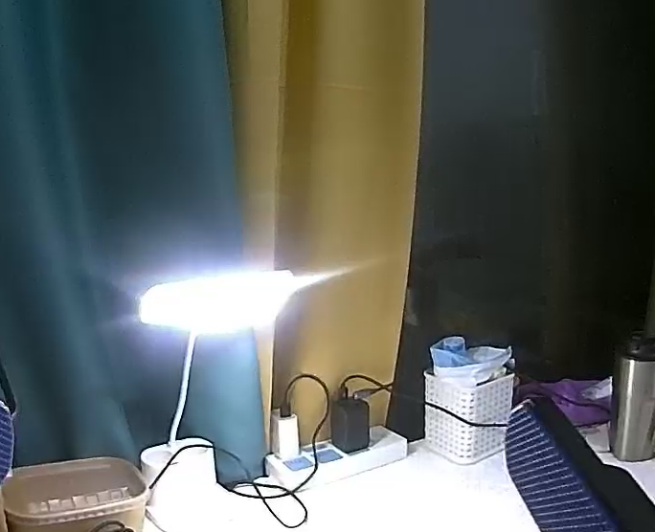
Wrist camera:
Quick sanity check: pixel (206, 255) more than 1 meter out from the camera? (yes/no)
no
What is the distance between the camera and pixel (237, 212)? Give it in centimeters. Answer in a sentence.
From the viewpoint of this photo, pixel (237, 212) is 58.5 centimeters away.
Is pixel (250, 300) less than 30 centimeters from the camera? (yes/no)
no
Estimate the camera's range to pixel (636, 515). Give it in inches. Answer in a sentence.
Measured from the camera, pixel (636, 515) is 3.0 inches away.
